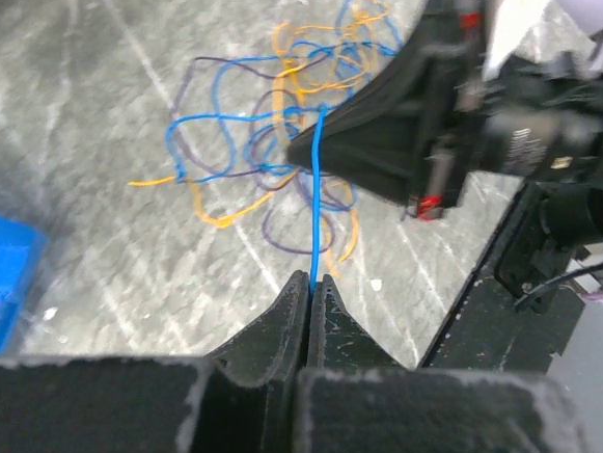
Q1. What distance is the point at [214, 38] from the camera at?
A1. Approx. 37.8 centimeters.

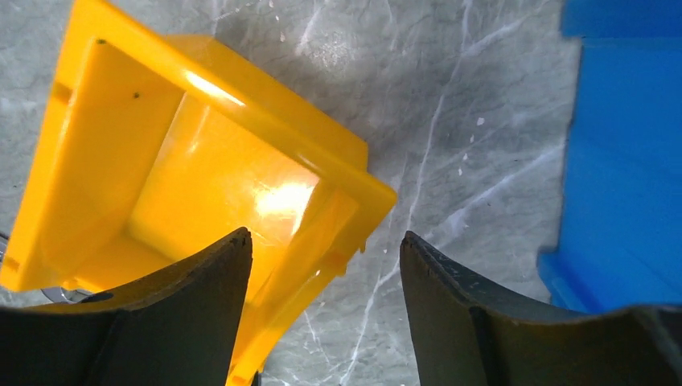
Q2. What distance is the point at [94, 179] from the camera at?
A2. Approx. 15.7 centimeters.

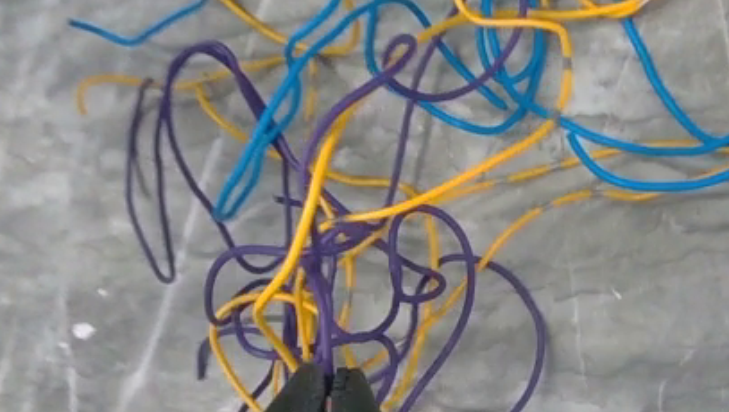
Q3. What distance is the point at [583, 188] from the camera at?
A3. Approx. 19.6 centimeters.

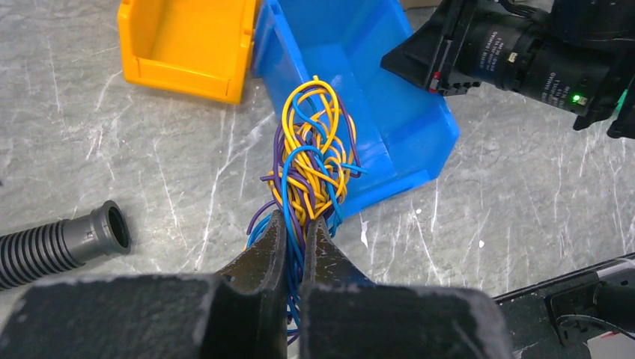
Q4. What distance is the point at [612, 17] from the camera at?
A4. Approx. 19.9 centimeters.

